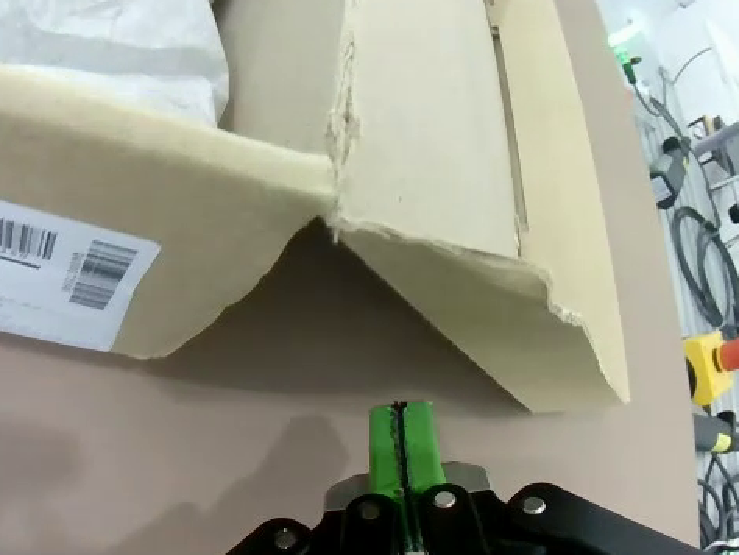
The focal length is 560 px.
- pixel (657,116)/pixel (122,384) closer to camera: Pixel (122,384).
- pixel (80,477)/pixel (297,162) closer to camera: Pixel (297,162).
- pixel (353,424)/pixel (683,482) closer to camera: Pixel (353,424).
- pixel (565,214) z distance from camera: 281 mm.
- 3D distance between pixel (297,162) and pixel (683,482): 370 mm.
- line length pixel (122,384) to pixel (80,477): 31 mm.
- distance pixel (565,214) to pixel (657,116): 630 mm.
